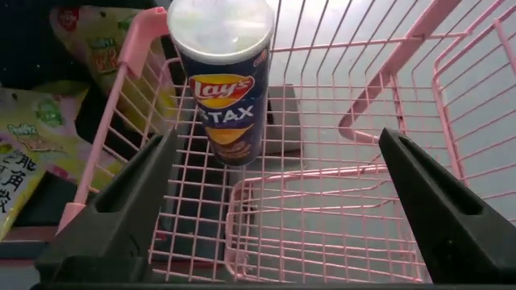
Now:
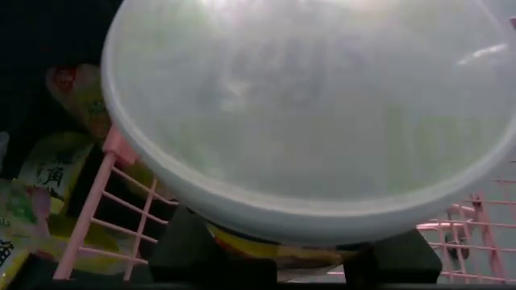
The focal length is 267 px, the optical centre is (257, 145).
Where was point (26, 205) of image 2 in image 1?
[54, 111]
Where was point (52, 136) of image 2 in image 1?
[47, 84]
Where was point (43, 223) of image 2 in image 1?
[70, 124]
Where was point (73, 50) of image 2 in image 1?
out of view
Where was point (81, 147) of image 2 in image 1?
[76, 92]
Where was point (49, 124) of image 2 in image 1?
[44, 71]
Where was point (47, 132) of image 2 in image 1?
[41, 79]
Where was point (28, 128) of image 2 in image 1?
[23, 75]
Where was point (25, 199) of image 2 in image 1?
[53, 106]
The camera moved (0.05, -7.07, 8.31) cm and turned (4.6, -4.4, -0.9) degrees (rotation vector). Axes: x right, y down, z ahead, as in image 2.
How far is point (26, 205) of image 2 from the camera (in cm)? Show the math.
Same point in image 1: (54, 111)
Lens distortion: small
With the camera's turn undone = (54, 111) rotated by (-4.6, 4.4, 0.9) degrees = (86, 131)
Disparity in y = 131 − 205 = -74 px
Pixels from centre = 131 − 145 = -14 px
Depth = (focal length × move down − pixels from centre × move ahead) / disparity = (267 × (-7.07) − (-14) × 8.31) / (-74) = (-1887.69 − (-116.34)) / (-74) = -1771.35 / (-74) = 23.9 cm
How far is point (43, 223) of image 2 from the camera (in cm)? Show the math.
Same point in image 1: (70, 124)
Lens distortion: small
With the camera's turn undone = (70, 124) rotated by (-4.6, 4.4, 0.9) degrees = (100, 143)
Disparity in y = 143 − 223 = -80 px
Pixels from centre = 143 − 145 = -2 px
Depth = (focal length × move down − pixels from centre × move ahead) / disparity = (267 × (-7.07) − (-2) × 8.31) / (-80) = (-1887.69 − (-16.62)) / (-80) = -1871.07 / (-80) = 23.4 cm
